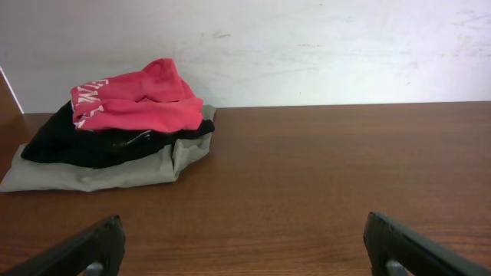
### gripper to the black garment located at (97,149): go left or go right?
left

### Lateral shift needed to align the end effector with the olive-grey garment located at (31,175)?
left by 31.9 cm

### After a 55 cm push forward along its pointing axis, is the end effector still shy of the black garment located at (97,149)? Write 1 for yes and 0 for no.
0

### What is the projected distance from the fingertips to the olive-grey garment located at (31,175) along the approach direction?
23.3 cm

